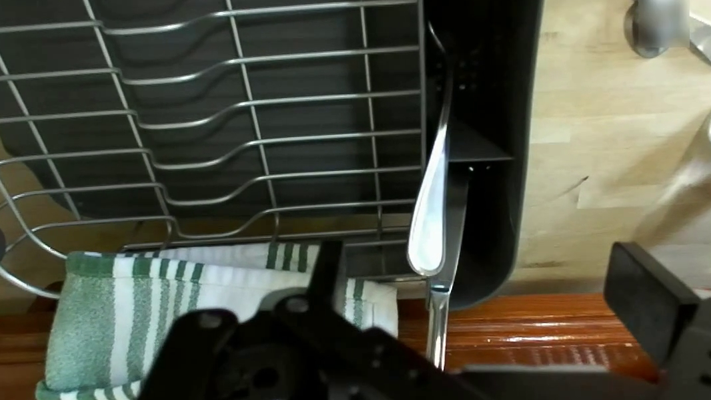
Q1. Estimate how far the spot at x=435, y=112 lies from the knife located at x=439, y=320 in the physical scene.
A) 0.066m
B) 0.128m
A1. B) 0.128m

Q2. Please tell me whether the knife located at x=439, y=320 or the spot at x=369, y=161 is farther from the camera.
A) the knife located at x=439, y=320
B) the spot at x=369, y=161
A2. B) the spot at x=369, y=161

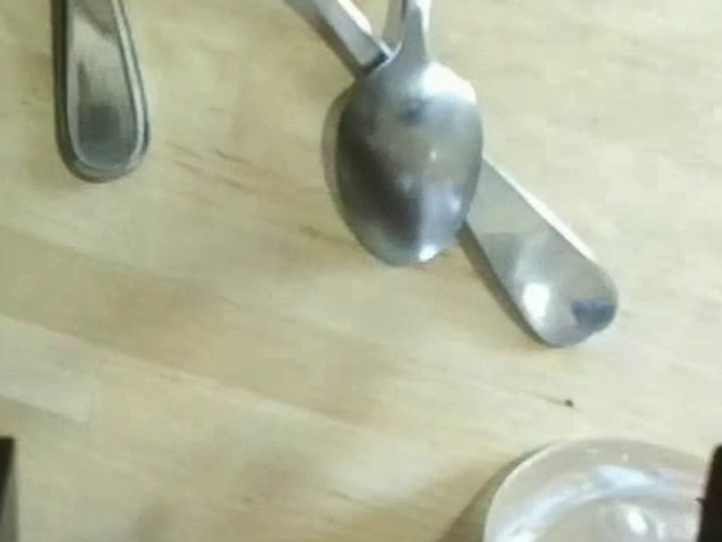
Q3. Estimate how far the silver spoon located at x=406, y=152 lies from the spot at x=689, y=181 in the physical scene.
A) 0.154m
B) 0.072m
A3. B) 0.072m

